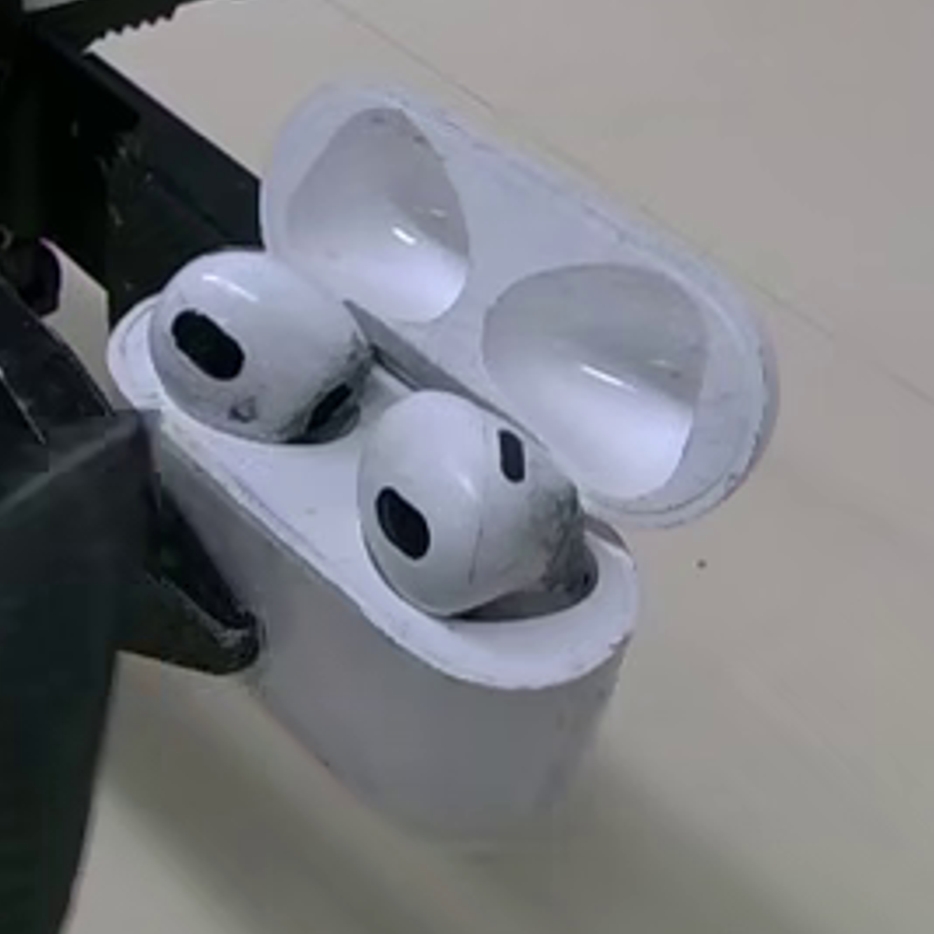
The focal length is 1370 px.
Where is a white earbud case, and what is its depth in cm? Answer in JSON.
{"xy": [501, 285], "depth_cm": 10.6}
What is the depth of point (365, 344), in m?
0.114
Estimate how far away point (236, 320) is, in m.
0.113
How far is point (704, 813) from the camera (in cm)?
23.0
